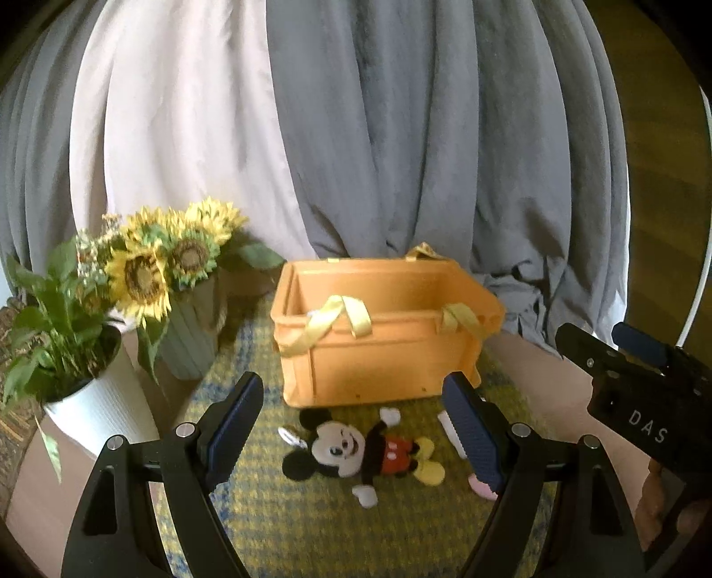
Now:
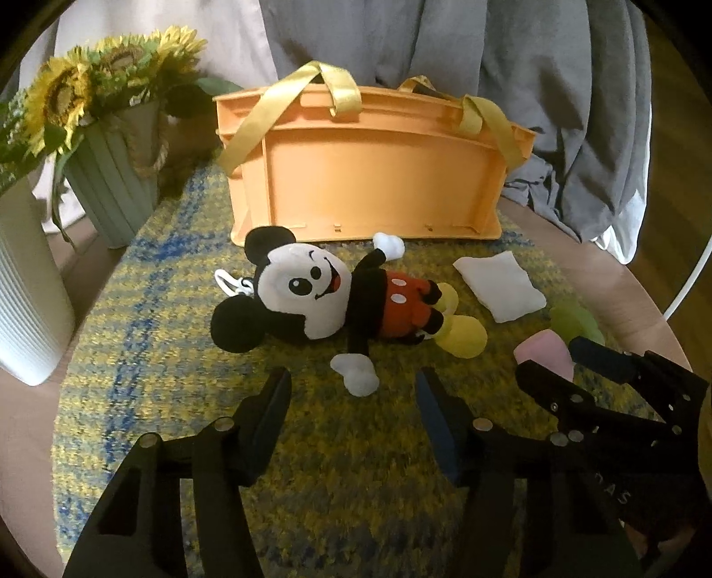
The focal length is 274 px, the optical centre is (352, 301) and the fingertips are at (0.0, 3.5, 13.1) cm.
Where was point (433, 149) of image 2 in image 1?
[424, 342]
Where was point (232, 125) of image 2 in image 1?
[286, 336]
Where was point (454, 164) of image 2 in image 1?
[439, 348]
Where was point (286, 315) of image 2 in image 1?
[328, 466]
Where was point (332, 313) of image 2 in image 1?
[353, 465]
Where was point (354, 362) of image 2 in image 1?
[365, 490]
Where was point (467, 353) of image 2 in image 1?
[433, 482]
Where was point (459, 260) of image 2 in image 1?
[441, 414]
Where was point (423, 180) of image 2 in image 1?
[417, 361]
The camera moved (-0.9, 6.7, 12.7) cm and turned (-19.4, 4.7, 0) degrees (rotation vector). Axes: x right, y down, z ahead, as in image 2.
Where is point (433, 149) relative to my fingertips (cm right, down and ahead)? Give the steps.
Match in image 1: (424, 342)
Lens distortion: too large to triangulate
Depth ≈ 19.6 cm
Right of the camera ≈ 6.7 cm
Down from the camera ≈ -12.7 cm
Offset = (right, down, depth) - fingertips = (6.7, -12.7, 19.6) - (0.0, 3.5, 13.1) = (6.7, -16.2, 6.5) cm
Would closing now pinch that exact spot? no
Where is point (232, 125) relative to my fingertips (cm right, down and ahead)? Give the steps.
Match in image 1: (286, 336)
Lens distortion: too large to triangulate
Depth ≈ 15.0 cm
Right of the camera ≈ -8.5 cm
Down from the camera ≈ -12.5 cm
Offset = (right, down, depth) - fingertips = (-8.5, -12.5, 15.0) - (0.0, 3.5, 13.1) = (-8.5, -16.0, 1.9) cm
Would closing now pinch that exact spot? no
